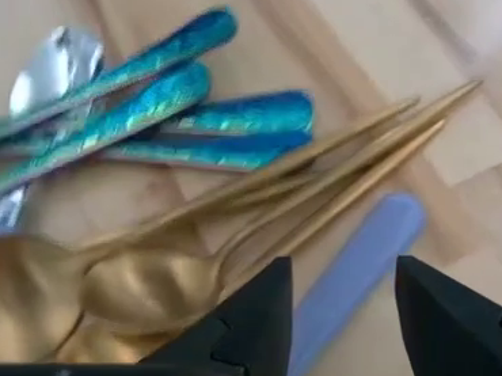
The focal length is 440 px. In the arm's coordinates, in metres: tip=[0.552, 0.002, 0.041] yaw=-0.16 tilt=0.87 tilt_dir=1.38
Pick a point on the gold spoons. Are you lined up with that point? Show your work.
Gold spoons: at (82, 288)
Where the gripper would land, going straight down: (337, 312)
Gap right in the image ≈ -0.077 m
Gap up in the image ≈ 0.003 m
Image right, in the arm's axes = (cos(yaw), sin(yaw)) = (cos(-0.16), sin(-0.16)) = (0.987, -0.159)
Image up, in the arm's axes = (-sin(yaw), cos(yaw)) = (0.159, 0.987)
Move = gap right × image right + gap up × image up = -0.077 × (0.987, -0.159) + 0.003 × (0.159, 0.987) = (-0.076, 0.015) m
New position = tip + move = (0.552, 0.002) + (-0.076, 0.015) = (0.476, 0.017) m
Length of the move = √((-0.076)² + 0.015²) = 0.077 m
Lined up (within 0.02 m)? 0.077 ≥ 0.02, so no
